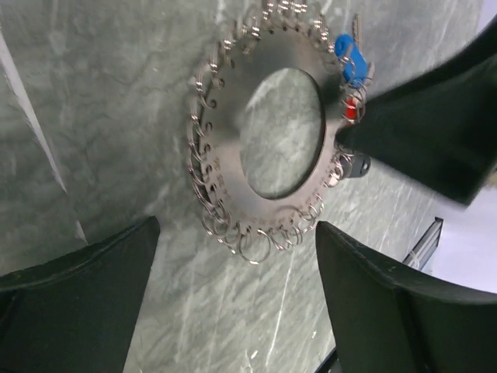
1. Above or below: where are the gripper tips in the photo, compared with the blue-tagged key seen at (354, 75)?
Below.
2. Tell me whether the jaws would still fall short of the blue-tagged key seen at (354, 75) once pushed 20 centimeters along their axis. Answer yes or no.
No.
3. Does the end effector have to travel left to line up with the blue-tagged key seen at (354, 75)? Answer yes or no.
No.
